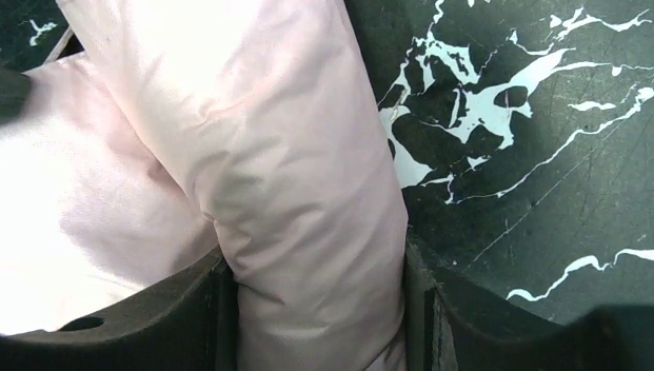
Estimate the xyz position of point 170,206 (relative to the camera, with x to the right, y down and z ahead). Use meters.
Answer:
(-0.042, 0.006, 0.125)

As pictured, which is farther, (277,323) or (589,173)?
(589,173)

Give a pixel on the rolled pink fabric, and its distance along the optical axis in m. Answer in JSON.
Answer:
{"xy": [260, 119], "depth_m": 0.102}

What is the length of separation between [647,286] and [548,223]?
0.036m

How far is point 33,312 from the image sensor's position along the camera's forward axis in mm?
131

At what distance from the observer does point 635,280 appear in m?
0.139

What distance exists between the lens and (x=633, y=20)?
122 millimetres

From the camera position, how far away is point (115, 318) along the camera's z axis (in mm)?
79

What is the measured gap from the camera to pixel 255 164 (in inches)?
4.04

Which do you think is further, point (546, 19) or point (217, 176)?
point (546, 19)

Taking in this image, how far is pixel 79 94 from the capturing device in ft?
0.396

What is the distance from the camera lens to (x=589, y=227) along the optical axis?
13.9 cm

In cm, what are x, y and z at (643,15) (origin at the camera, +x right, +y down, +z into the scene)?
(8.7, -4.7, 12.0)

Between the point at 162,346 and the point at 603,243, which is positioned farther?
the point at 603,243

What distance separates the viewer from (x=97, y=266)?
0.128m

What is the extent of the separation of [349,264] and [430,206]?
0.052 meters

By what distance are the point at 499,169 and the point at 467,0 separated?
2.07 inches

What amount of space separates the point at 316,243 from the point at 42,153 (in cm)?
7.6
